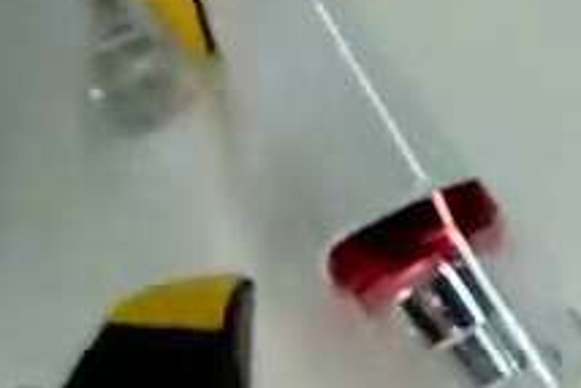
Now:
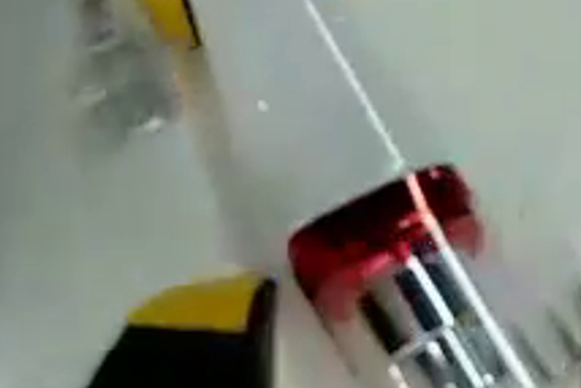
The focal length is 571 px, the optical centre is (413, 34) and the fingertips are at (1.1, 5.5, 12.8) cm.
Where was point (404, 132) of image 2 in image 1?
[425, 148]
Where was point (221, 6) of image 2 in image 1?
[241, 21]
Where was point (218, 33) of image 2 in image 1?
[236, 45]
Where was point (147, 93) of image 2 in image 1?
[154, 92]
